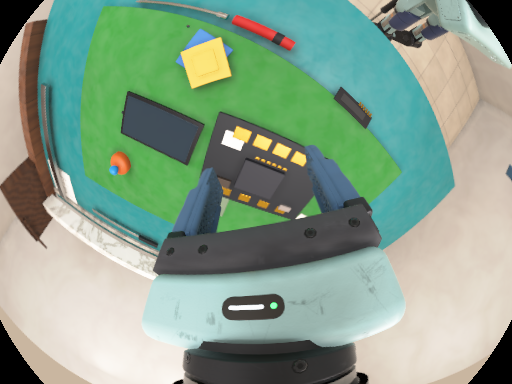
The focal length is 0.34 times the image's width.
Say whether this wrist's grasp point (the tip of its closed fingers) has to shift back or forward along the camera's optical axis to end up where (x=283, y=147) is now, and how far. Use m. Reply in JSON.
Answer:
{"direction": "forward", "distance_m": 0.211}

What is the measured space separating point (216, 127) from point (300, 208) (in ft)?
1.028

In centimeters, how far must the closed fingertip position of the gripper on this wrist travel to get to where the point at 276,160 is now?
24.4

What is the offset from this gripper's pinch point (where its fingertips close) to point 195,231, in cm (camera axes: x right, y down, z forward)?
(-4.0, 4.3, -5.9)

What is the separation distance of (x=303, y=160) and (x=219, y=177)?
8.05 inches

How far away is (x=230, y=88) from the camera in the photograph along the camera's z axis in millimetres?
294

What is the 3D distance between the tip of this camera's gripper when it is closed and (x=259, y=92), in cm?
22.8

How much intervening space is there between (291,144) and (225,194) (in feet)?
0.709

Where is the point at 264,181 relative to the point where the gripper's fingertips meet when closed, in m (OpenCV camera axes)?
(0.016, -0.005, 0.257)

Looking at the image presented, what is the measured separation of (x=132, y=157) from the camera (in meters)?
0.397

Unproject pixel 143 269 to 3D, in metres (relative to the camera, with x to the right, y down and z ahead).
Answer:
(-0.551, 0.379, 0.659)

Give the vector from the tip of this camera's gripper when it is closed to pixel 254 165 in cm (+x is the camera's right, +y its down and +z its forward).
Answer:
(-0.8, -3.9, 23.0)

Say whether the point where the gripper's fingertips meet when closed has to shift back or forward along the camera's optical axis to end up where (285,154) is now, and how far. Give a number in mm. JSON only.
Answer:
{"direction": "forward", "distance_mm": 222}

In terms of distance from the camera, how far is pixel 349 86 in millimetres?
277

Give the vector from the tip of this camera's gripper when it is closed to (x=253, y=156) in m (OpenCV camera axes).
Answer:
(-0.010, -0.060, 0.231)

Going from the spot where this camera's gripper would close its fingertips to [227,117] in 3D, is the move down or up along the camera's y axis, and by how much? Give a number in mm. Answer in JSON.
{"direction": "up", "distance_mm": 132}

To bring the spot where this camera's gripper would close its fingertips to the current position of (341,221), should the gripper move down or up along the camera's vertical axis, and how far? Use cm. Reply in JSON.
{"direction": "down", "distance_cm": 3.1}

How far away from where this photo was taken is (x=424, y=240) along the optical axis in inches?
39.94

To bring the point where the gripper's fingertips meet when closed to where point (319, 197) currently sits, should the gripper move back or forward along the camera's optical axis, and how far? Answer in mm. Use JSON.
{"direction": "back", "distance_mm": 34}

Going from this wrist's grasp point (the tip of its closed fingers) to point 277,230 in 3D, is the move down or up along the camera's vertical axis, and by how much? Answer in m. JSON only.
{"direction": "down", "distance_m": 0.035}
